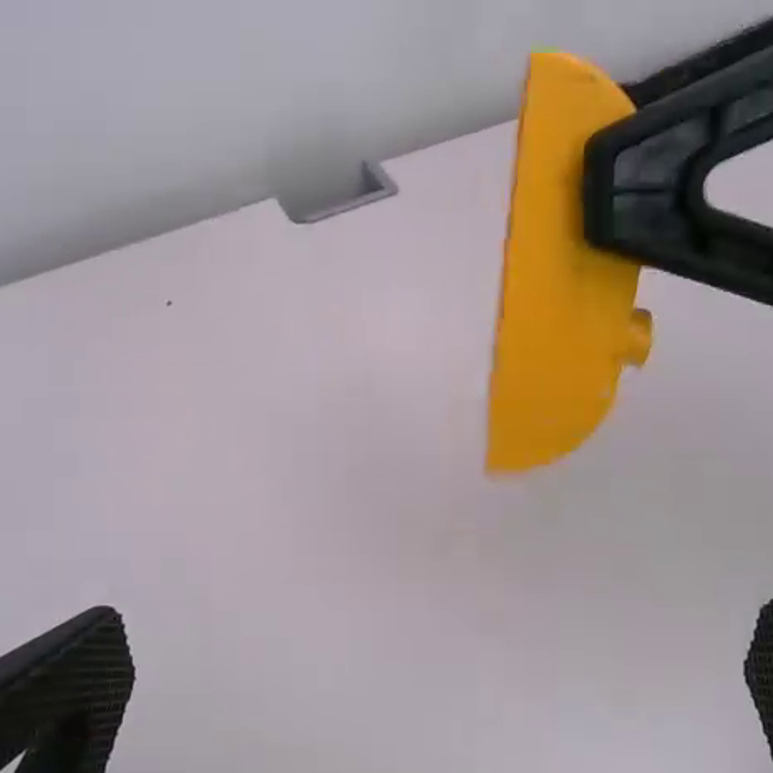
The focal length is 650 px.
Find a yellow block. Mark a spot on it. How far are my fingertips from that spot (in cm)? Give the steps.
Where the fingertips would meet: pixel (442, 639), depth ≈ 9.5 cm
Yellow block: pixel (574, 327), depth ≈ 10.2 cm
Ahead = object depth − fingertip depth = 10.2 − 9.5 = 0.7 cm
Right of the fingertips ≈ 2.1 cm
Down from the fingertips ≈ -4.6 cm
Straight-line distance = √(ahead² + right² + down²) = √(0.7² + 2.1² + (-4.6)²) = 5.1 cm
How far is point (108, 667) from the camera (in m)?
0.089
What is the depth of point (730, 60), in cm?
11.0
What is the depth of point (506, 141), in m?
0.415
